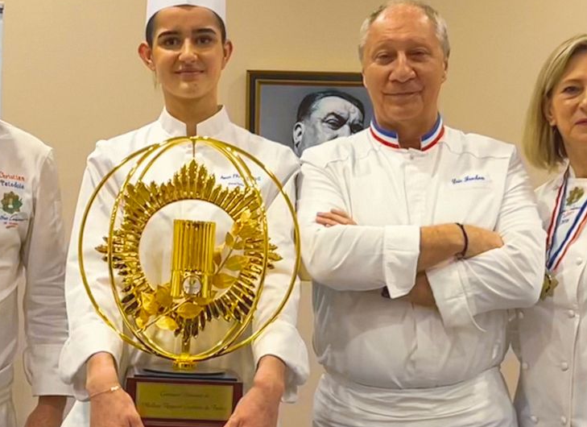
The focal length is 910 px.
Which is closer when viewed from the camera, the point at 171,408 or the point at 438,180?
the point at 171,408

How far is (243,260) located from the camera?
1.66 metres

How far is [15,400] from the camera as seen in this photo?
309 cm

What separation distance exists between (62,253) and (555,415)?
1.11 metres

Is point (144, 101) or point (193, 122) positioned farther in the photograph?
point (144, 101)

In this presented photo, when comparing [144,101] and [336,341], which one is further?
[144,101]

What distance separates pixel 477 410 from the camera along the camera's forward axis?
6.19 ft

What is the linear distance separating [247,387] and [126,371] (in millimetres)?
227

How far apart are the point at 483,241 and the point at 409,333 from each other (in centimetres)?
24

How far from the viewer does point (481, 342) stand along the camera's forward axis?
1907 mm

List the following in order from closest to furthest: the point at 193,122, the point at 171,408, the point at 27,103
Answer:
the point at 171,408
the point at 193,122
the point at 27,103

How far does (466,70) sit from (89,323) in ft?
6.89

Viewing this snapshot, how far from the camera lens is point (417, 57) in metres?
1.96

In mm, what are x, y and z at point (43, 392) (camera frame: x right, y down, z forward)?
(-538, 385, 1930)

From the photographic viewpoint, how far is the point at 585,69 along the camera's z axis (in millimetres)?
2044

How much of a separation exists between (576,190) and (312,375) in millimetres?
1395

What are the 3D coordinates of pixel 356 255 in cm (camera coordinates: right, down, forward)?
(12, 8, 179)

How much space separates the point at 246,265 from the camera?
1.66m

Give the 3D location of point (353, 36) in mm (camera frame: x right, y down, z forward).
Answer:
(215, -633, 3282)

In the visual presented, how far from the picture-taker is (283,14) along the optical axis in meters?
3.25

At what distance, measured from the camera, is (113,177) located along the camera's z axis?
1768 mm

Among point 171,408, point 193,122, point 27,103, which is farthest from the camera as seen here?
point 27,103

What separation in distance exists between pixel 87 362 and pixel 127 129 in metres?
1.69
